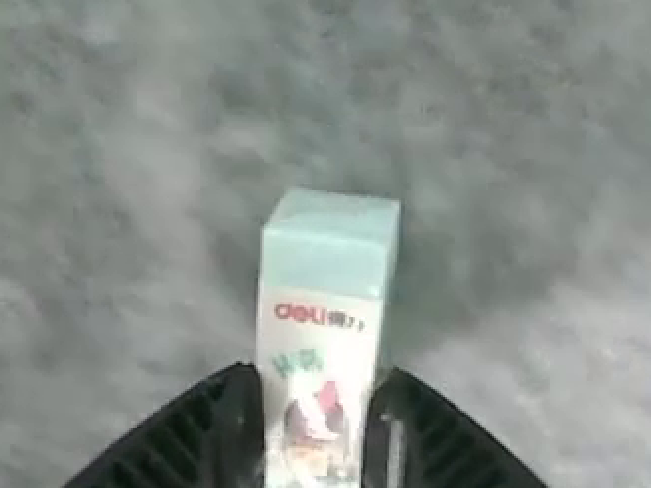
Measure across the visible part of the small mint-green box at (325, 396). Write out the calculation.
Actual size ~ 1.5 cm
Edges: (262, 388), (368, 402)
Apparent size = sqrt((368 - 262)**2 + (402 - 388)**2) = 107 px
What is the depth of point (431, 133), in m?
0.12
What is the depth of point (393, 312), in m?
0.13
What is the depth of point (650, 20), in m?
0.11
